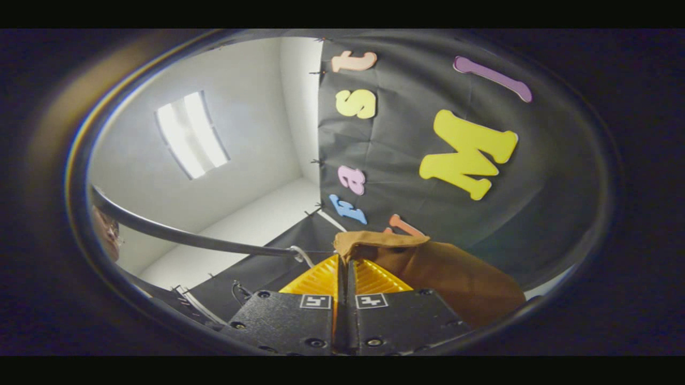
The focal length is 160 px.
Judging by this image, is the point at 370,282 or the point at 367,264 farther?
the point at 367,264

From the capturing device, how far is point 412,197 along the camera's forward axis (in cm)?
67.9

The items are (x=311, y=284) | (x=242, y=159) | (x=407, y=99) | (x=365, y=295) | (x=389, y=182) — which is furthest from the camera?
(x=242, y=159)

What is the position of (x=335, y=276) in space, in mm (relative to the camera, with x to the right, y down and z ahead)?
(-5, 57, 104)

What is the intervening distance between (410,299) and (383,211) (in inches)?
33.64

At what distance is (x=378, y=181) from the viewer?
0.766 meters

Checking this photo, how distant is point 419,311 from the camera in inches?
2.05

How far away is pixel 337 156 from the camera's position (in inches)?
33.68

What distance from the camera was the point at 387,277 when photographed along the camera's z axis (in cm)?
9.9

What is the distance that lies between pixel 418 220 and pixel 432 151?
0.408 m

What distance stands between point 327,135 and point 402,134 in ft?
1.408

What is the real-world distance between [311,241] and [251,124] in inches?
50.32

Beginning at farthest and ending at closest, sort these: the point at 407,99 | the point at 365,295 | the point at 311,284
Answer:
the point at 407,99 > the point at 311,284 > the point at 365,295

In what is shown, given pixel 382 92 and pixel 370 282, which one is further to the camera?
pixel 382 92

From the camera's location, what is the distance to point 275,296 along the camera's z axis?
6.8cm

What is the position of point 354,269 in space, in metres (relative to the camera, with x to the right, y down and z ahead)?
(0.009, 0.055, 0.113)

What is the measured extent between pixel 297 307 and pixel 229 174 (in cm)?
162.3

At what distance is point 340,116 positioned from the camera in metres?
0.633

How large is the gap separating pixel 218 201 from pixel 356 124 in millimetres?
1545

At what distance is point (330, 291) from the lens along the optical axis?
0.282 feet

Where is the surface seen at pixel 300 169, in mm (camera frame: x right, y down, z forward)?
(-518, -494, 1898)

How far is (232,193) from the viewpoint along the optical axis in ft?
4.540

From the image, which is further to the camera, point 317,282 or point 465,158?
point 465,158
